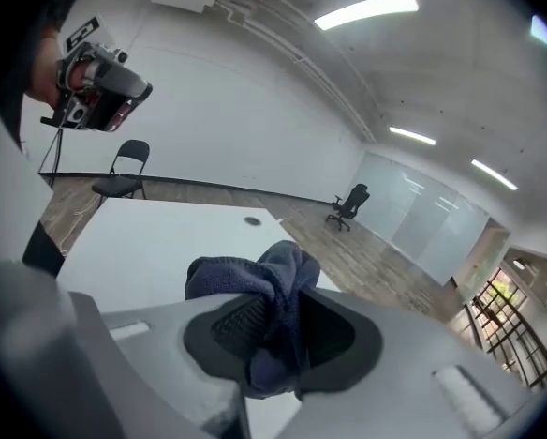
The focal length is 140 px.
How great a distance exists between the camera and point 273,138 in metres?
2.597

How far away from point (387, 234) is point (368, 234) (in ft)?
2.335

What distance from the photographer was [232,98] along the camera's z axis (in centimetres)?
185.6

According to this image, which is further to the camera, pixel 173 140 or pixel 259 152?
pixel 259 152

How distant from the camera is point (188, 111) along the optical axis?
5.521ft

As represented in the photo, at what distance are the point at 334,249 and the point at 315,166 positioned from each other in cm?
229.8

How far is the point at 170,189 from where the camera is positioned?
6.433 ft

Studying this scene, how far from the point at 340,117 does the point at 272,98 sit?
75.36 inches

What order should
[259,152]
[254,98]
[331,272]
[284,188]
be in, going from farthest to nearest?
[284,188] → [259,152] → [254,98] → [331,272]

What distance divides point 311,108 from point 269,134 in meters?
1.138

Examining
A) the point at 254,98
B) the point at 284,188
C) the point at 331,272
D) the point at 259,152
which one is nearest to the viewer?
the point at 331,272

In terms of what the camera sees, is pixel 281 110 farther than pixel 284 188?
No

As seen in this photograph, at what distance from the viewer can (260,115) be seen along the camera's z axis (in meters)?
2.240

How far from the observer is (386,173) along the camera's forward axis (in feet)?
10.988

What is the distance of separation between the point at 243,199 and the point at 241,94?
1.828 m

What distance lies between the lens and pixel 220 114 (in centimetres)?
194.9

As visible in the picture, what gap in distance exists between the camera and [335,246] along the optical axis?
2.171 meters

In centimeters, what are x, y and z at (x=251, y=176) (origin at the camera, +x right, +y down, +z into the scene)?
(-46.2, -88.3, 287.2)

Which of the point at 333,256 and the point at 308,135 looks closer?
the point at 333,256

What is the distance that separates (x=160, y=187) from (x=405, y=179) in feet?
18.088

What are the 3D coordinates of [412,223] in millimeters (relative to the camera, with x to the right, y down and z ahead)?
(3653, 121, 2765)

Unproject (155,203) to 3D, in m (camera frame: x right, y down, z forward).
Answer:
(-0.370, -0.050, 0.376)

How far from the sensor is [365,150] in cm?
382.6
